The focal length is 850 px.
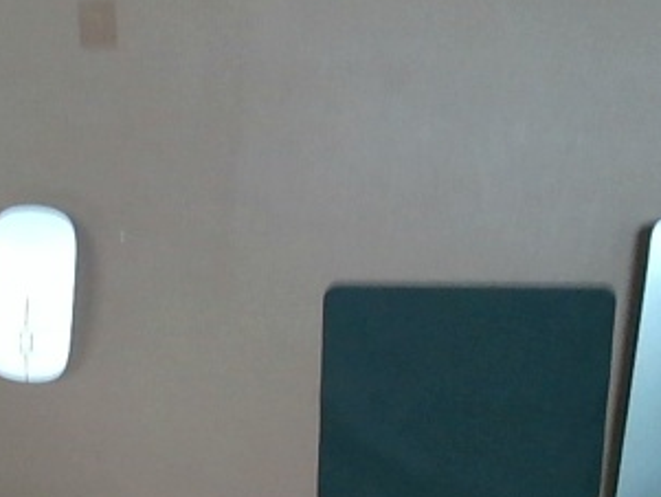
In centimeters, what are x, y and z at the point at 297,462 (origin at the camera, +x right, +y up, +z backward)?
(-2.3, -15.1, -59.1)

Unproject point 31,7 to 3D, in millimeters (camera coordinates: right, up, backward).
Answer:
(-189, 152, -538)

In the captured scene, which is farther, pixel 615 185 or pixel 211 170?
pixel 615 185

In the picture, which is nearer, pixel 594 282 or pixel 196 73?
pixel 196 73

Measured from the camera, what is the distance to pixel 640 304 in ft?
2.077

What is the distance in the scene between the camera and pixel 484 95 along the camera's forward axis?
602 mm

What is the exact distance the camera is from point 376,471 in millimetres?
603

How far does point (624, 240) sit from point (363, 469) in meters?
0.239

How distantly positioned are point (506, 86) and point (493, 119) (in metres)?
0.023

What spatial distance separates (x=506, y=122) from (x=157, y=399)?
29.9 cm

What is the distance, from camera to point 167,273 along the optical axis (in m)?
0.565

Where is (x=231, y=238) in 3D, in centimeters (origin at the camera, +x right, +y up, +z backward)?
(-6.7, 0.6, -57.3)

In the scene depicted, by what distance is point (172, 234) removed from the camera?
22.23 inches

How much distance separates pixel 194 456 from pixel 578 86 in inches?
14.12

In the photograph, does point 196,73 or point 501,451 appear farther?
point 501,451

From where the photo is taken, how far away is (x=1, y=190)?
0.539m

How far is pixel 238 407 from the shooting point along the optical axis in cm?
58.1

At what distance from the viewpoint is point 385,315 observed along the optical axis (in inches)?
23.50

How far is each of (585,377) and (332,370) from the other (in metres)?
0.182

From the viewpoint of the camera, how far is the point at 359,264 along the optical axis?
1.940 feet
